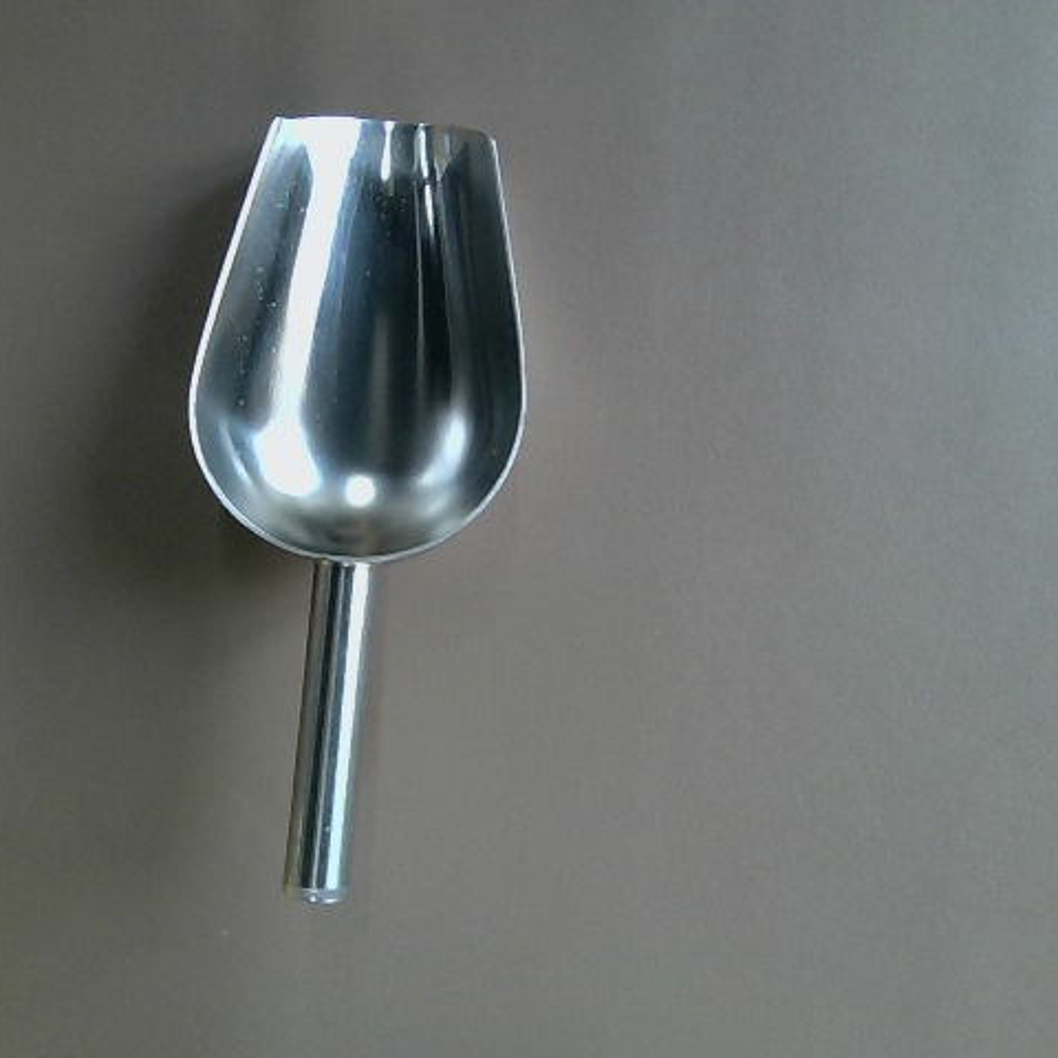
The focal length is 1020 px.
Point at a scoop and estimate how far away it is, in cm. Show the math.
Pixel: (362, 417)
Edges: (291, 886), (395, 121)
Size in the image = sqrt((395 - 291)**2 + (886 - 121)**2) = 772 px
True size ~ 22.4 cm
Distance = focal length * true size / size in the image = 1020 * 22.4 / 772 = 29.6 cm
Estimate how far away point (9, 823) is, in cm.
34.1
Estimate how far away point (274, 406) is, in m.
0.294
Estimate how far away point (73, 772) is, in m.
0.340
